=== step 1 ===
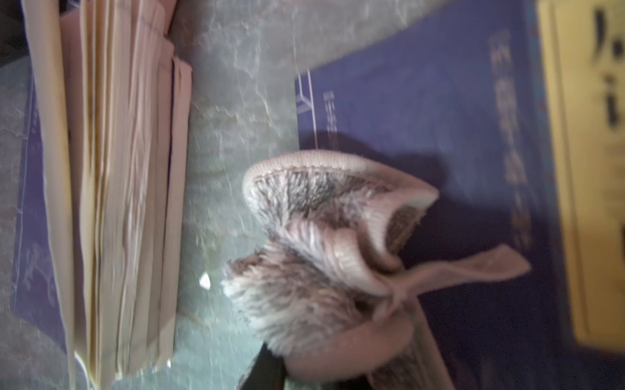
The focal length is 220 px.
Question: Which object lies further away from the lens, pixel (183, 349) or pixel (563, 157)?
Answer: pixel (183, 349)

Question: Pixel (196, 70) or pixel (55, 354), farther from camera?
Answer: pixel (55, 354)

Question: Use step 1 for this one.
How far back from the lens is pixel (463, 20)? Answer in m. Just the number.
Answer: 0.085

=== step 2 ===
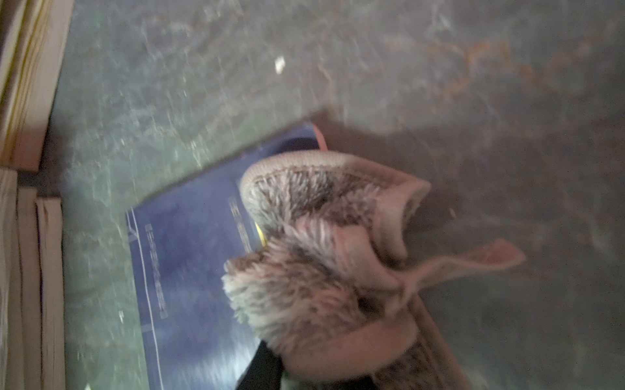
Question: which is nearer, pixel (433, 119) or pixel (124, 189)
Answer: pixel (433, 119)

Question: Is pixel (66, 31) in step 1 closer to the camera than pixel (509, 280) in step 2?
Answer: no

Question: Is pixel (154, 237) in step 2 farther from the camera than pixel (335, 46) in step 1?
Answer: yes

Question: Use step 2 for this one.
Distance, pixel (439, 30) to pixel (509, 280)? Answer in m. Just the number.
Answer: 0.107

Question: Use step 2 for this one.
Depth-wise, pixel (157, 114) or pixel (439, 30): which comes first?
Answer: pixel (439, 30)

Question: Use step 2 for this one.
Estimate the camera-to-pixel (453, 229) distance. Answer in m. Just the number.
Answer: 0.096

